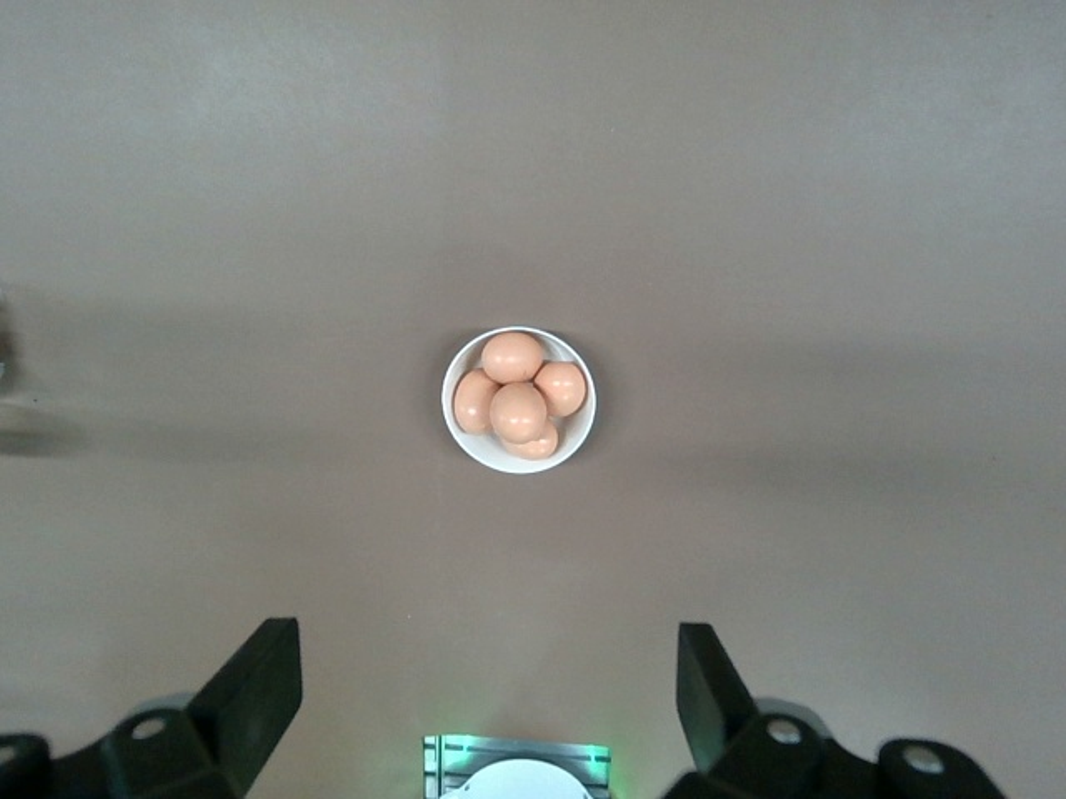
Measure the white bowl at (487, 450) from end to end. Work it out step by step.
Real size ≈ 11.9 cm
Opposite edges: (465, 345), (572, 452)
Size in the image = √((572 − 465)² + (452 − 345)²) = 151 px
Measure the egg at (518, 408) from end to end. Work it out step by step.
Real size ≈ 4.5 cm
Opposite edges: (518, 383), (518, 443)
Size in the image = 443 − 383 = 60 px
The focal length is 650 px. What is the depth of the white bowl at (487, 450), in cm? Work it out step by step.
Depth = focal length × real size ÷ size in the image = 650 × 11.9 ÷ 151 = 51.2 cm
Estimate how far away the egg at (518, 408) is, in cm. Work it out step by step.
Depth = focal length × real size ÷ size in the image = 650 × 4.5 ÷ 60 = 48.8 cm
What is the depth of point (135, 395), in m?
0.566
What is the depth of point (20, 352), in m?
0.558
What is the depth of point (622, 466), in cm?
56.5
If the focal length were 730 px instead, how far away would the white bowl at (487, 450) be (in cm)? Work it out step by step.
Depth = focal length × real size ÷ size in the image = 730 × 11.9 ÷ 151 = 57.5 cm
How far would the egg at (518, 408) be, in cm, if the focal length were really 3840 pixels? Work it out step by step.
Depth = focal length × real size ÷ size in the image = 3840 × 4.5 ÷ 60 = 288.0 cm
